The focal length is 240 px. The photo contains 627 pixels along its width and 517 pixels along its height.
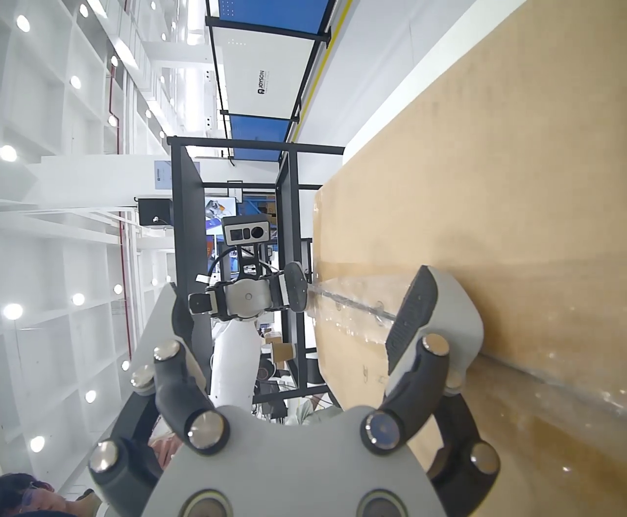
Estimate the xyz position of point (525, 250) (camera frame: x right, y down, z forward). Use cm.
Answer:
(7.2, -0.4, 7.4)

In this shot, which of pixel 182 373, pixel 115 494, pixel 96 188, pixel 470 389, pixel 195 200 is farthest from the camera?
pixel 96 188

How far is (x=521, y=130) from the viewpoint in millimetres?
71

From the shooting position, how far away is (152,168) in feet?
10.772

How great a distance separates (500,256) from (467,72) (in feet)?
0.249

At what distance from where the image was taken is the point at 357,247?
187 millimetres

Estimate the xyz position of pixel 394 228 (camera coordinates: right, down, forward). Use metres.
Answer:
(0.050, -0.018, 0.136)

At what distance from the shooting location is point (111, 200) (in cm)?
317.7

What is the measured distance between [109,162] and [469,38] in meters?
4.229

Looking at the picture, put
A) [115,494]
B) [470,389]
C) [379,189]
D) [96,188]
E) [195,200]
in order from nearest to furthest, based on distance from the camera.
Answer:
[115,494] < [470,389] < [379,189] < [195,200] < [96,188]

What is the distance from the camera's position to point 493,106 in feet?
0.261

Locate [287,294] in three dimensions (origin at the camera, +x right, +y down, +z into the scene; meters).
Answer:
(-0.024, 0.042, 0.284)

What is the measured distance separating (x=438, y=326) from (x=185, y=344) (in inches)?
3.48

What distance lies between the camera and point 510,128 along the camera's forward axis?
2.95 inches

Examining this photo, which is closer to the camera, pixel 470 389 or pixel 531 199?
pixel 531 199

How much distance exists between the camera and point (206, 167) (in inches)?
138.68

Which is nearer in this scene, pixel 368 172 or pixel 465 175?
pixel 465 175

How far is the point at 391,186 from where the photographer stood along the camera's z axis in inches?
5.40

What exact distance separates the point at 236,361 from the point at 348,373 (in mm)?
258

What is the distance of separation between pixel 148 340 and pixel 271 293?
221 millimetres

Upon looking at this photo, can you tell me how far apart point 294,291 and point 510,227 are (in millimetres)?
222

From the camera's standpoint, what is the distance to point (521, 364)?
0.077 m

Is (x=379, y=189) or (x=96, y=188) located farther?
(x=96, y=188)
